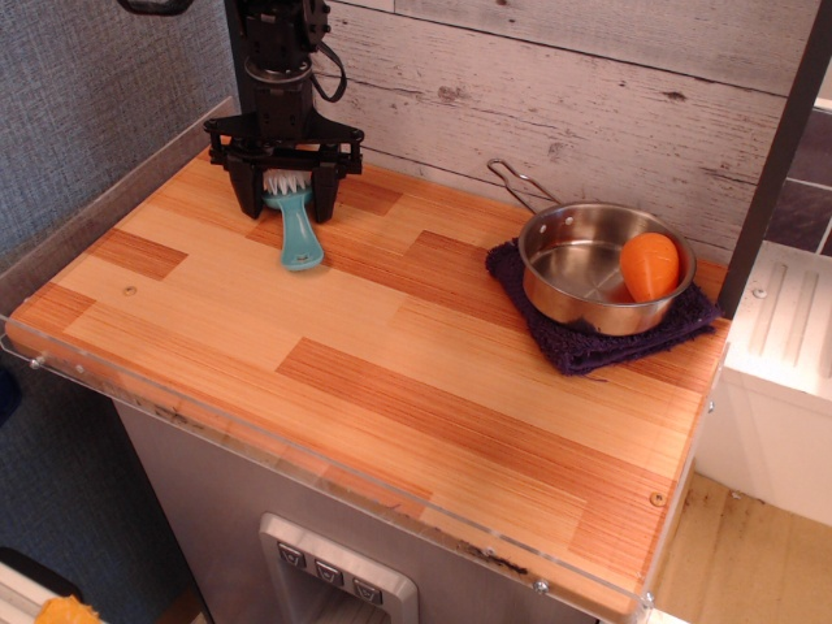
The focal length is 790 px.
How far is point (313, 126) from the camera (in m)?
0.512
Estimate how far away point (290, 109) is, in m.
0.484
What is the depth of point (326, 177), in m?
0.514
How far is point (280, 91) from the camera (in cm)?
47.5
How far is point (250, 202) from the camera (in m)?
0.534
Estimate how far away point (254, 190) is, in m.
0.542
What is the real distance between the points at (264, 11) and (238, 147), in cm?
9.4
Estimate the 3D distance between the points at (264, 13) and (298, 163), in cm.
10.1
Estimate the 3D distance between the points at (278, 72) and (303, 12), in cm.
4.2
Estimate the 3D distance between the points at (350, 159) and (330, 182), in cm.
2.0
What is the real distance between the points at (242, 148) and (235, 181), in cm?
2.2
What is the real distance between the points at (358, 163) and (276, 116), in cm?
6.1
